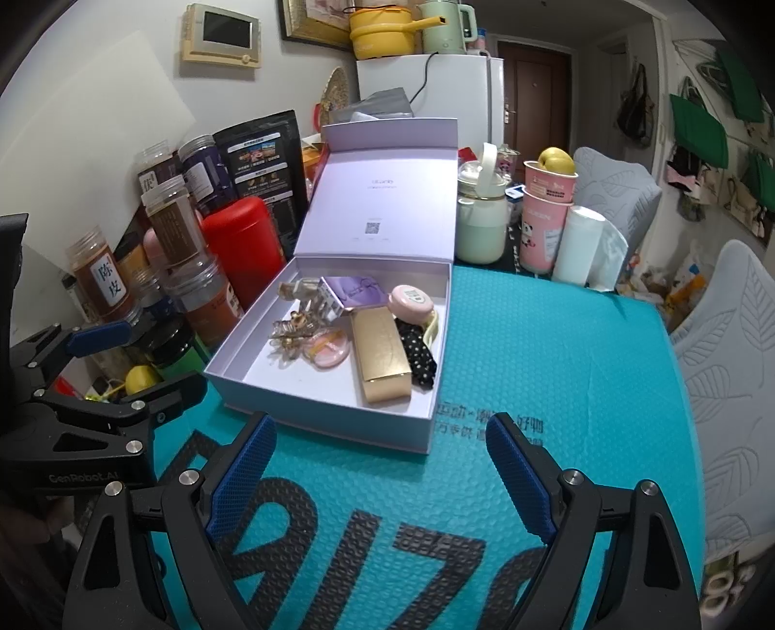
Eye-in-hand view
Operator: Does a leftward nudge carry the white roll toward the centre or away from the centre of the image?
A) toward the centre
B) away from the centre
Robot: A)
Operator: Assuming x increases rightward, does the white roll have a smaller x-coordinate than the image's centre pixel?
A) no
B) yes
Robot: A)
